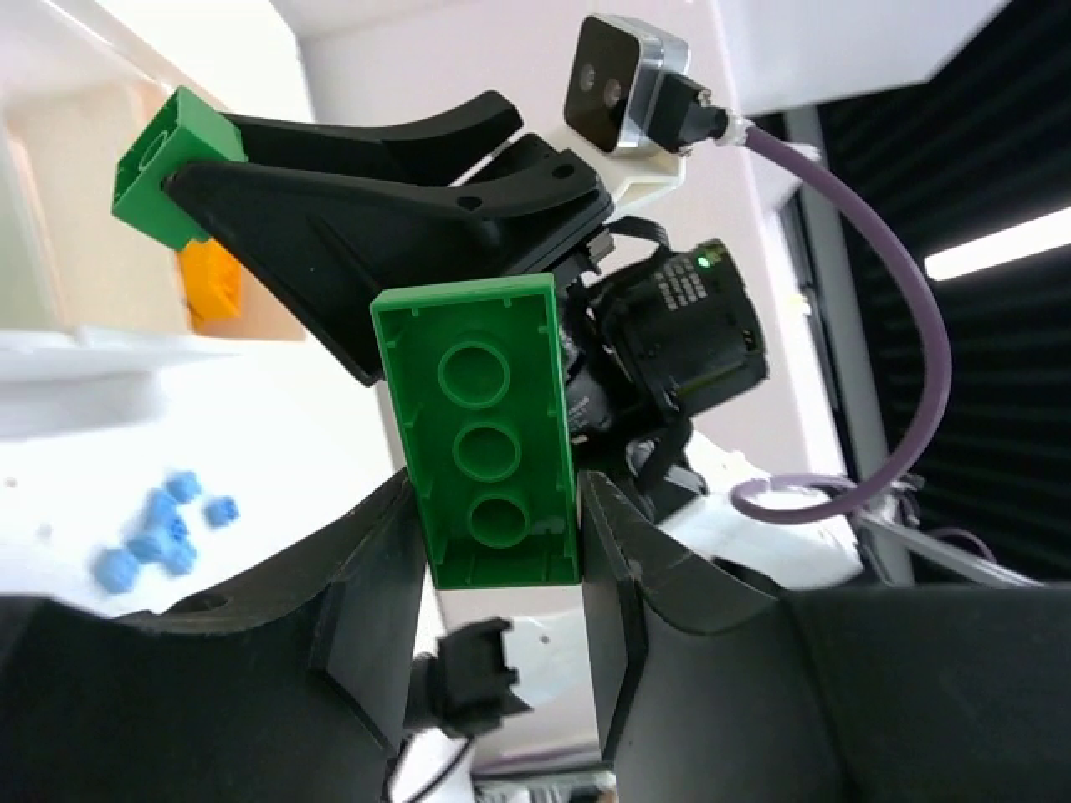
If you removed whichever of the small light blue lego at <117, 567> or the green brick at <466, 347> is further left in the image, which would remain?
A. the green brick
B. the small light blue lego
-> A
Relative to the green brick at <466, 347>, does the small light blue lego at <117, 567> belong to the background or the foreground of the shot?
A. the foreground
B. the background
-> B
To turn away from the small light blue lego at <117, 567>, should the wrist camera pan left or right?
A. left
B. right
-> B
